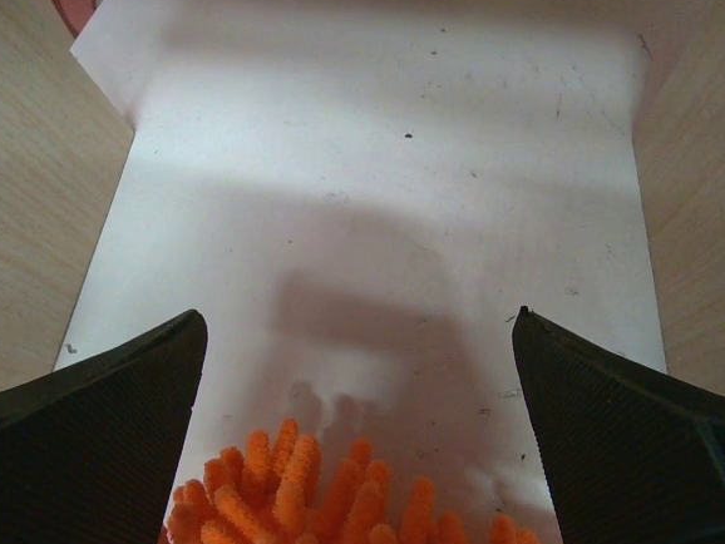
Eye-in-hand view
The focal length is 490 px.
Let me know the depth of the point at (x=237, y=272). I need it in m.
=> 0.21 m
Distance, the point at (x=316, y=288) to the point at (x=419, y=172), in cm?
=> 7 cm
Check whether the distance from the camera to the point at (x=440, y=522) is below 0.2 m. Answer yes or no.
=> Yes
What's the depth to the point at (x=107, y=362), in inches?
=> 4 in
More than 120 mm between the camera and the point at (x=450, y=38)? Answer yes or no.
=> Yes
